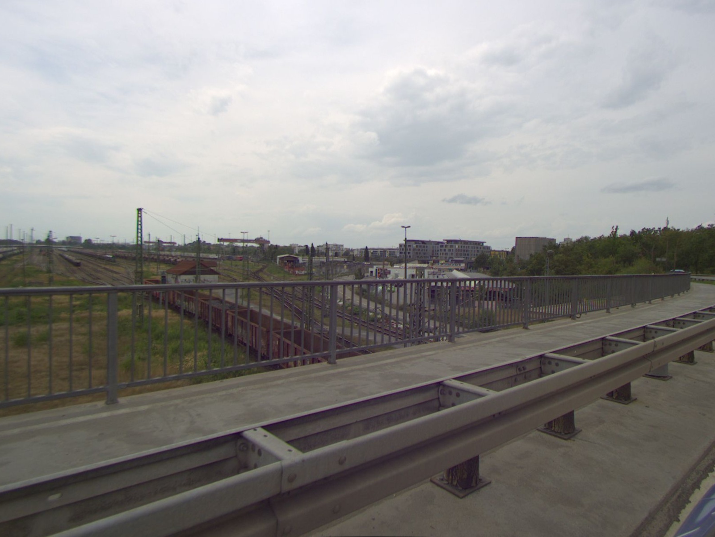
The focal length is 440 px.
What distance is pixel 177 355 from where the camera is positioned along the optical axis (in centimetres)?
3777

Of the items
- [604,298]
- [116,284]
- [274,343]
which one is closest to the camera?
[116,284]

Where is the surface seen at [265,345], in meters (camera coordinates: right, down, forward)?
(-8.13, 6.51, 39.78)

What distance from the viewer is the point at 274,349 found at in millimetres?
37593

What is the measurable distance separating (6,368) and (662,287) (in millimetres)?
45339

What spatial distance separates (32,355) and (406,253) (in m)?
35.4

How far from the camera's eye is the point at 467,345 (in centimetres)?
4825

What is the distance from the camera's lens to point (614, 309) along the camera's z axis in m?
10.9

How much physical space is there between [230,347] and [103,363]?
1178 cm

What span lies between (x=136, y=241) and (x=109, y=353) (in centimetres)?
1547

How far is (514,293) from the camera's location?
26.5 feet

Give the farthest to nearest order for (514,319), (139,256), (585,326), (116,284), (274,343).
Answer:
(139,256)
(274,343)
(585,326)
(514,319)
(116,284)

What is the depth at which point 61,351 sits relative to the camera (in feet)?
143

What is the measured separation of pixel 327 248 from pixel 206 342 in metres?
27.3

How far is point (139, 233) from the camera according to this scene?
176 feet

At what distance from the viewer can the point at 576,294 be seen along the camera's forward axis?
393 inches

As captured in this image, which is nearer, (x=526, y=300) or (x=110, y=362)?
(x=526, y=300)

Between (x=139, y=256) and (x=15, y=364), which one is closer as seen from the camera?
(x=15, y=364)

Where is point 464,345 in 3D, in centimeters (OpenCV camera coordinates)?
(1189, 813, 4849)

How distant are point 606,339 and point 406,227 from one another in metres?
36.9

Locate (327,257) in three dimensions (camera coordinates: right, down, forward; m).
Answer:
(-4.57, -1.59, 69.13)

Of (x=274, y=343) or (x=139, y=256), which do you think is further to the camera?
(x=139, y=256)

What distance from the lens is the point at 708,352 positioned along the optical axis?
22.0ft
